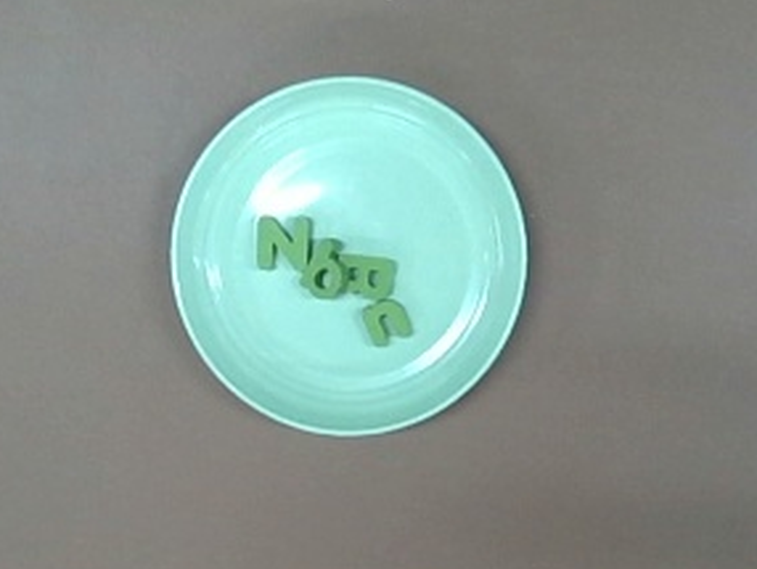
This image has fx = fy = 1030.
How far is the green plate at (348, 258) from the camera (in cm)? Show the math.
Physical size ≈ 19.9 cm
Edges: (349, 78), (349, 435)
Size in the image = 435 - 78 = 357 px
Depth = focal length · physical size / size in the image = 1030 · 19.9 / 357 = 57.4 cm
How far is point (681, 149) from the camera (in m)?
0.58
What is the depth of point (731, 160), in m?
0.58
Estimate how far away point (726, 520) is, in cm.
61.9
